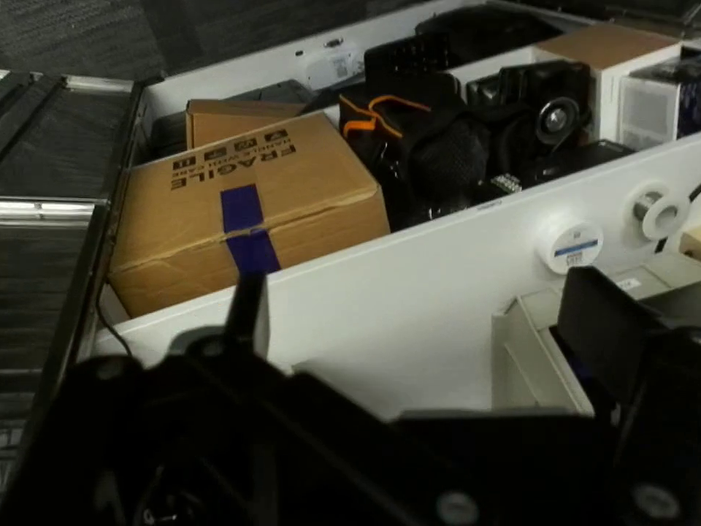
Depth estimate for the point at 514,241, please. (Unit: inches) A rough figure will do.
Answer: 23
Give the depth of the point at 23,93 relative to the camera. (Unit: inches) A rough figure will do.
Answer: 39
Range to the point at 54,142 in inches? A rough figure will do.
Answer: 32
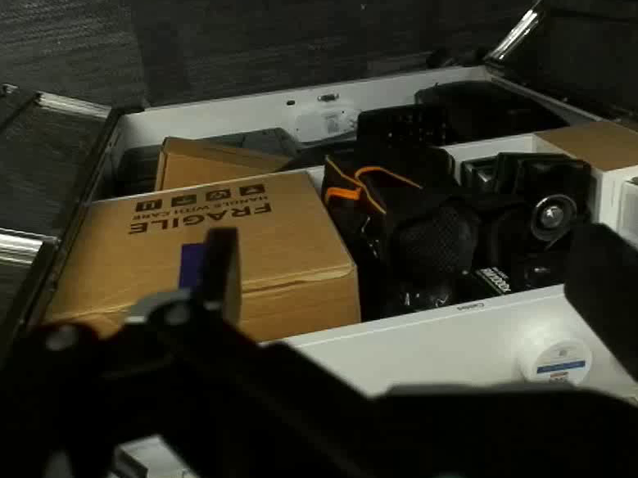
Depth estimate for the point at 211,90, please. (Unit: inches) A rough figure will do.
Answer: 54
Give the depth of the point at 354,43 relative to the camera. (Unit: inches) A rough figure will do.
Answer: 55
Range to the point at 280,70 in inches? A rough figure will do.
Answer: 54
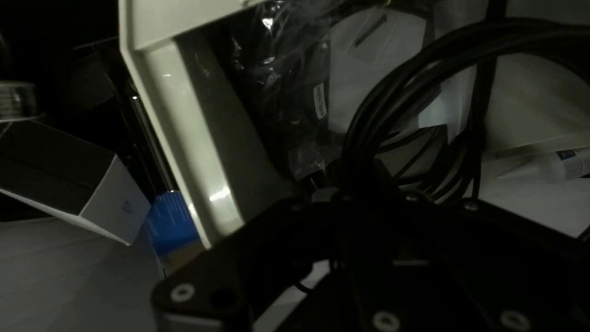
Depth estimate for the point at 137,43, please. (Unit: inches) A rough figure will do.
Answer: 5
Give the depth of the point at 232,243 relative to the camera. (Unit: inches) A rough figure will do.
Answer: 4
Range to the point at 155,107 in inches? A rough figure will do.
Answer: 5
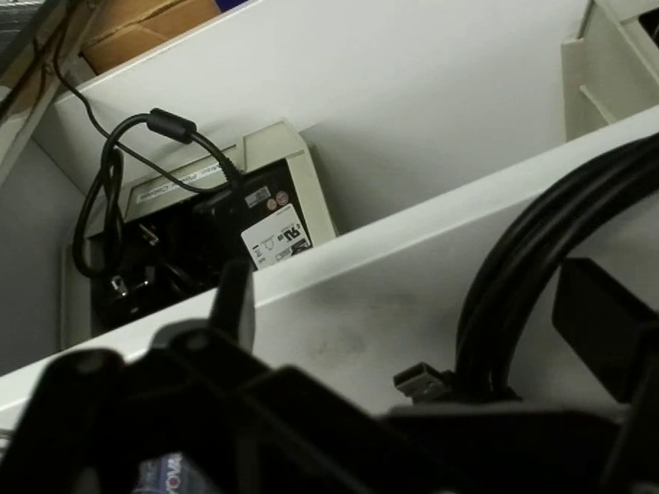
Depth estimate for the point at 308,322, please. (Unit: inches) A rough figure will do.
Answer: 8
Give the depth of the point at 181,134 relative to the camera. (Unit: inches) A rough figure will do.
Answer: 16
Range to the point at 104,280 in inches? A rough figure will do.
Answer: 16
